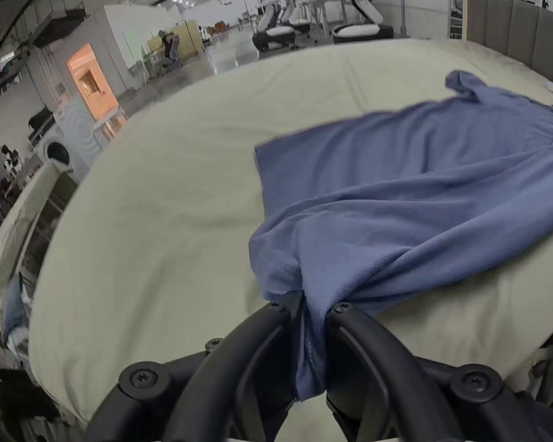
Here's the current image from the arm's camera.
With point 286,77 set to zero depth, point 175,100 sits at 208 millimetres.
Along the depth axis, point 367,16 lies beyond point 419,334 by 1484 millimetres.
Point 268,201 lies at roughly 269 millimetres from the camera.
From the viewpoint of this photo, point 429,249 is 128 millimetres away.
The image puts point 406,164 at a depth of 232 millimetres.
